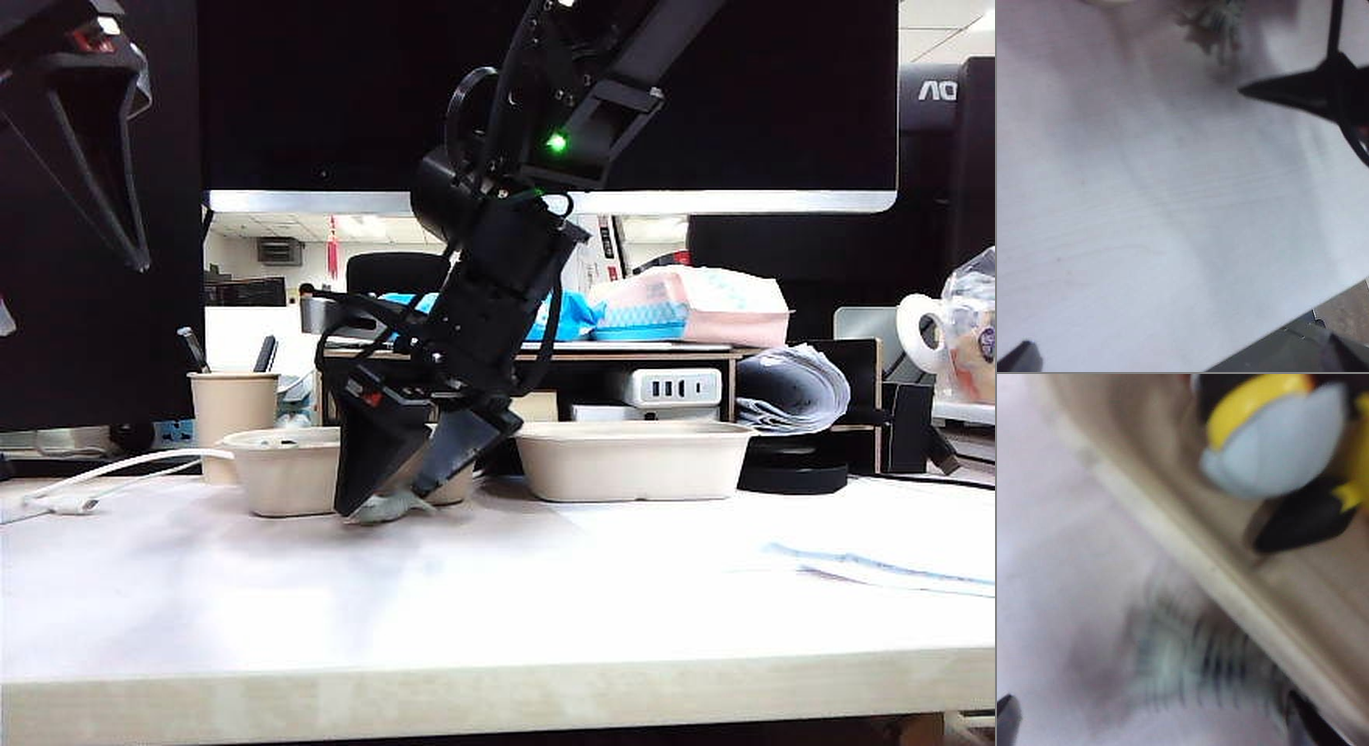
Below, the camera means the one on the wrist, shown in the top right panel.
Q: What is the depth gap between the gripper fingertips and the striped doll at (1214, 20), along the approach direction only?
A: 20.3 centimetres
